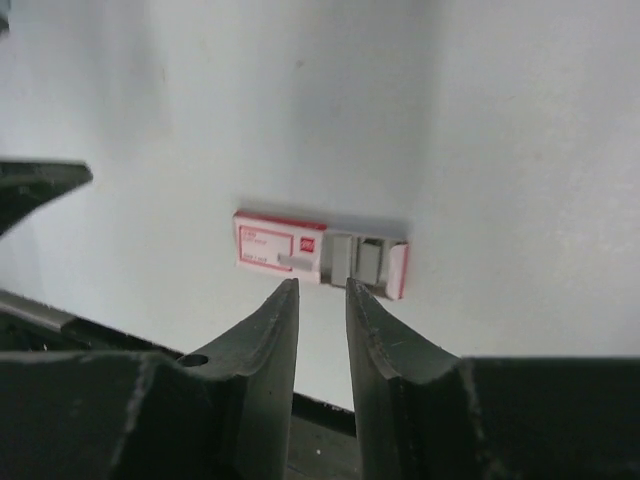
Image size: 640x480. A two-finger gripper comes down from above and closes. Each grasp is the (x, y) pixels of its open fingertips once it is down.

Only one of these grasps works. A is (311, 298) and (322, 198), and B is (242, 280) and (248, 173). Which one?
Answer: A

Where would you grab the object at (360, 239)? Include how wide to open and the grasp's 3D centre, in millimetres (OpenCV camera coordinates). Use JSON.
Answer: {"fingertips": [[314, 290], [318, 207]], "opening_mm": 61, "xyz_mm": [-5, 6, 265]}

